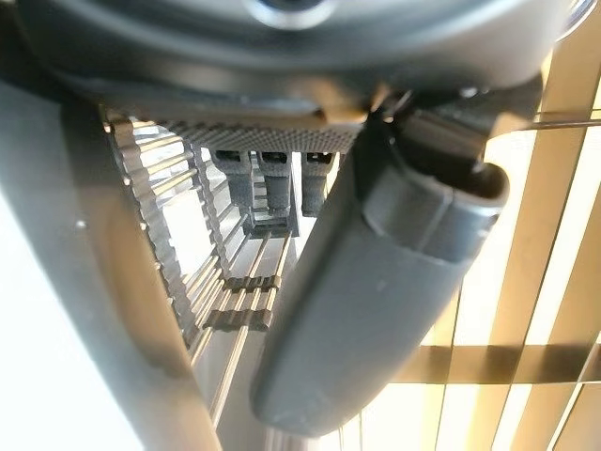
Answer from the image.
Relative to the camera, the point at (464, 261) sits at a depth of 2 inches.
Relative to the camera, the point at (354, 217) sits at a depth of 2 inches.
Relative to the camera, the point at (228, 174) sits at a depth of 5 inches.
